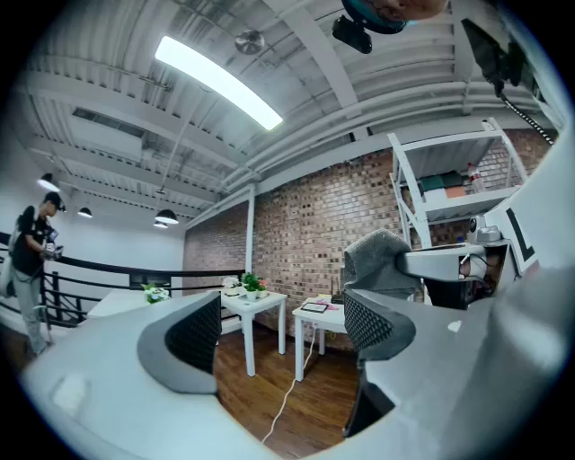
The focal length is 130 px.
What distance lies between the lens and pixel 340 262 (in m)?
1.51
